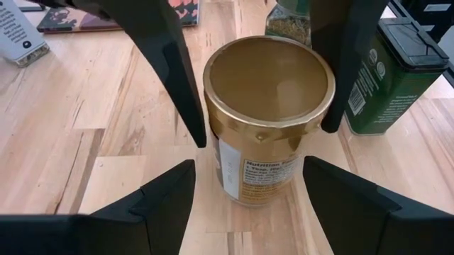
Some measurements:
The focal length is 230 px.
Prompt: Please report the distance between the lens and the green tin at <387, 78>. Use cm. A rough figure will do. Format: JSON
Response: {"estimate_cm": 17}

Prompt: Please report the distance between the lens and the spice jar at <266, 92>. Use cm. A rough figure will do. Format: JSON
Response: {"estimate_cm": 11}

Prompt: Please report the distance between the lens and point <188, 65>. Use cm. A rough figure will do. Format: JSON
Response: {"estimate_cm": 10}

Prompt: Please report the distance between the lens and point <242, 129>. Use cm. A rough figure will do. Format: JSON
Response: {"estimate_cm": 9}

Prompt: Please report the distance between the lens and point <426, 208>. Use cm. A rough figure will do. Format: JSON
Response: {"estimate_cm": 6}

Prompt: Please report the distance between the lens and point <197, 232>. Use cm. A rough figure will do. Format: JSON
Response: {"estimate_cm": 17}

